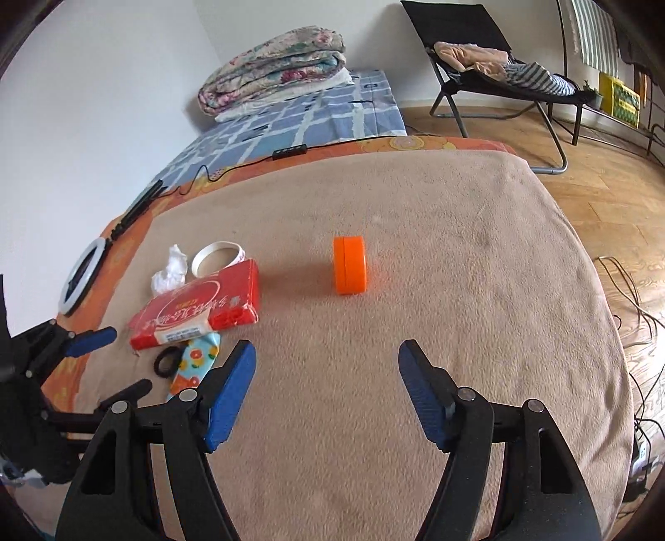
Given the spot at pixel (173, 247) and the spot at pixel (344, 243), return the one farther from the camera.
the spot at pixel (173, 247)
Find the distance between the spot at pixel (360, 363) and the camera.
around 170 mm
Of the spot at pixel (418, 342) and the spot at pixel (428, 281), which sits deeper in the scene?
the spot at pixel (428, 281)
Could you estimate how far the spot at pixel (164, 385) is from the camera?
around 194 mm
how far the spot at pixel (344, 243) from the spot at pixel (164, 385)
around 213 mm
